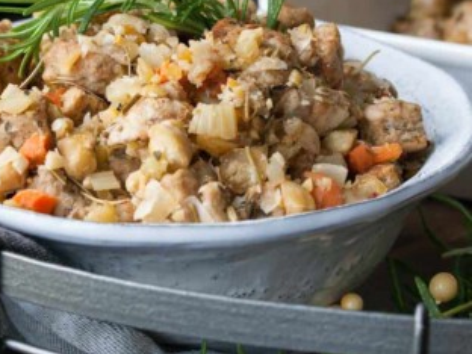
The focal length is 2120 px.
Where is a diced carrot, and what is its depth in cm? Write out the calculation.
Pixel: (35, 200)
Edges: (12, 197), (56, 203)
Size in pixels = √((56 − 12)² + (203 − 197)²) = 44 px
True size ≈ 1.4 cm
Depth = focal length × true size ÷ size in pixels = 2120 × 1.4 ÷ 44 = 67.5 cm
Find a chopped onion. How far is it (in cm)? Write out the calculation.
Pixel: (215, 121)
Edges: (192, 117), (236, 124)
Size in pixels = √((236 − 192)² + (124 − 117)²) = 45 px
True size ≈ 1.4 cm
Depth = focal length × true size ÷ size in pixels = 2120 × 1.4 ÷ 45 = 66.0 cm
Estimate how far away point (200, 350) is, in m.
0.69
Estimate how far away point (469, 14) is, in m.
0.91
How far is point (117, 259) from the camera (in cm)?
66.1
